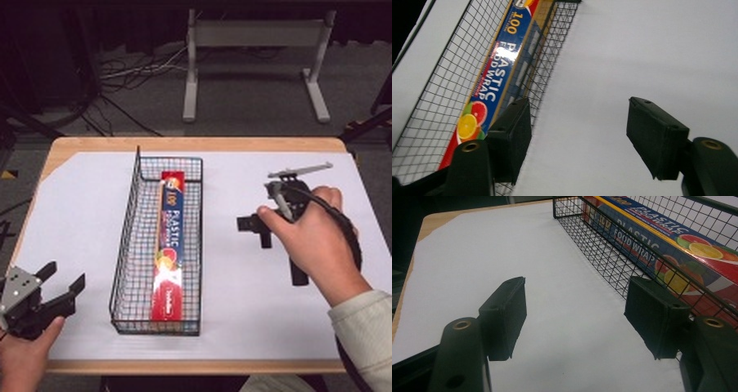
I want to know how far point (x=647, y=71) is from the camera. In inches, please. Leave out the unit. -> 9.7
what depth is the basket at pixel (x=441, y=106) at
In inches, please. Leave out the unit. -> 12.7
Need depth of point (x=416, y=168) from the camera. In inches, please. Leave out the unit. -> 11.6
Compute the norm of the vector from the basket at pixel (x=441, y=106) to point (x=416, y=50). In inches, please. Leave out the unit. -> 6.8
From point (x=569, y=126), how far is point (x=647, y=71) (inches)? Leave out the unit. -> 5.3
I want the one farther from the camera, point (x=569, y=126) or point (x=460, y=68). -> point (x=460, y=68)
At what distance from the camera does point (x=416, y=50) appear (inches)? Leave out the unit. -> 15.5
